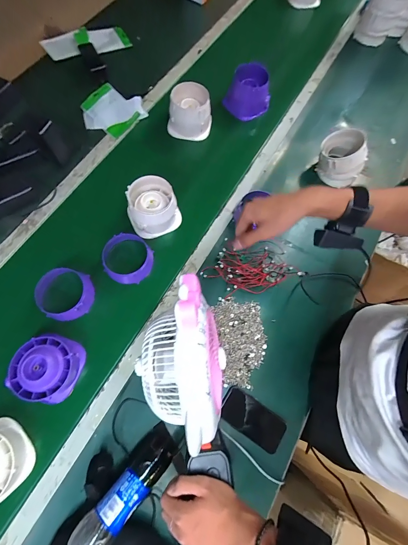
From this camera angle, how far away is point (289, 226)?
396mm

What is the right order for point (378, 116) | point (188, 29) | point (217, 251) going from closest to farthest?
1. point (217, 251)
2. point (378, 116)
3. point (188, 29)

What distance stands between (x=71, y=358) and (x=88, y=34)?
42.55 inches

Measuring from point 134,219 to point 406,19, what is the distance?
132.8 centimetres

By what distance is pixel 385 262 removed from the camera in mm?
934

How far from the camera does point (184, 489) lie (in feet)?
1.287

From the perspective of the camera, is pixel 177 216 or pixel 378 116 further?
pixel 378 116

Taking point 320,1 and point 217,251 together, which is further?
point 320,1

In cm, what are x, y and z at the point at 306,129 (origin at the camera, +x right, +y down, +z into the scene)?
(36.7, -50.9, 90.8)

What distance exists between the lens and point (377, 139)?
0.889m

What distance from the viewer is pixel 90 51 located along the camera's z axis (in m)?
0.817

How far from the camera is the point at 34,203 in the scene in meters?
0.700

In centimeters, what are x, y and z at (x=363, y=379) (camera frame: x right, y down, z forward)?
(26.2, 17.5, 41.8)

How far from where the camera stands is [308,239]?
710 millimetres

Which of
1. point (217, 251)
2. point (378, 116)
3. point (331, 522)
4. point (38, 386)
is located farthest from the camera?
point (378, 116)

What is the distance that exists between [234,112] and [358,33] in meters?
0.648

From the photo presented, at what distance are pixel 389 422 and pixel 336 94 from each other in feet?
3.670

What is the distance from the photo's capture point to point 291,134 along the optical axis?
86.9 centimetres

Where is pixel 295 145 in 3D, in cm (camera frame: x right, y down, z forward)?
(31.6, -43.7, 87.8)

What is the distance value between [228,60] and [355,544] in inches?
63.34

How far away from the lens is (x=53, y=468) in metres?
0.532

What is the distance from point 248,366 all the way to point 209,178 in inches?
27.21

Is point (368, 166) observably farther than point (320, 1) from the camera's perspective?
No
